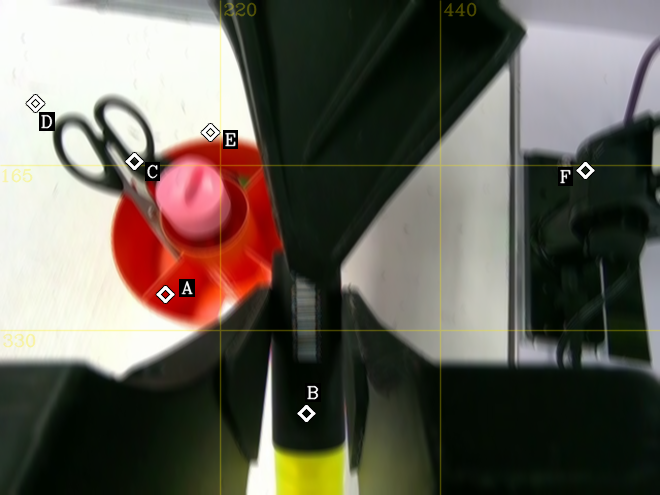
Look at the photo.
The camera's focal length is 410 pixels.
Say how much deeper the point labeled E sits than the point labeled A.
0.138 m, approximately.
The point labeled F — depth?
The depth is 0.306 m.
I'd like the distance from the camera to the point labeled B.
0.142 m, roughly.
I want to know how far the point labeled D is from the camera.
0.443 m.
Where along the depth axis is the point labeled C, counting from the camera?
Around 0.299 m.
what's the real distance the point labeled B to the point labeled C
Approximately 0.241 m.
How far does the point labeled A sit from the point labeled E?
Roughly 0.211 m in a straight line.
